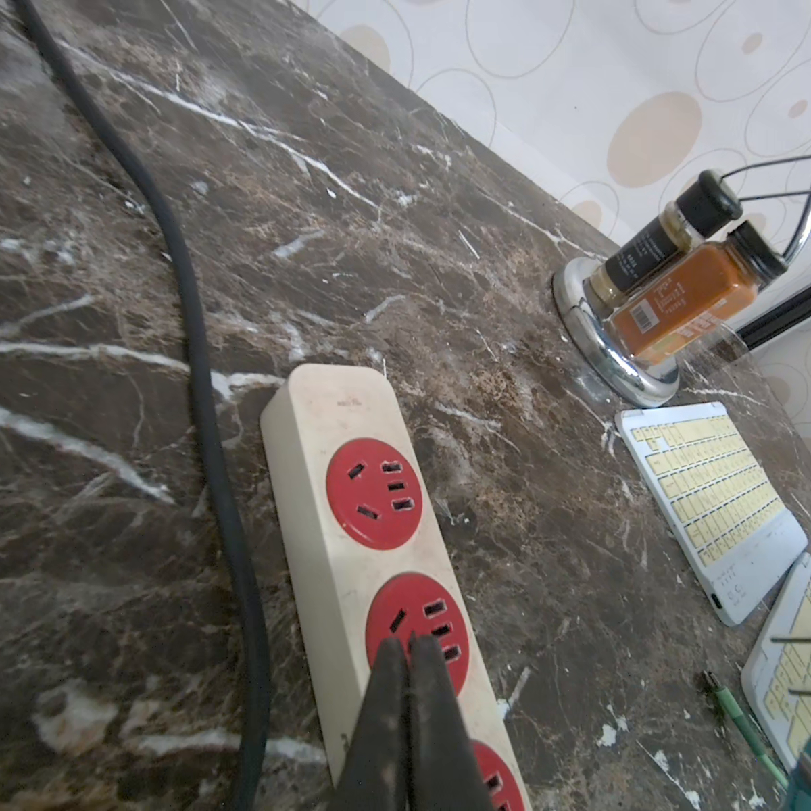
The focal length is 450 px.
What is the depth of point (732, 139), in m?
0.546
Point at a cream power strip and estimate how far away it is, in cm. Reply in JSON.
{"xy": [376, 586], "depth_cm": 13.6}
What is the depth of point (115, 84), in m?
0.219
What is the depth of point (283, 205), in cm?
24.7
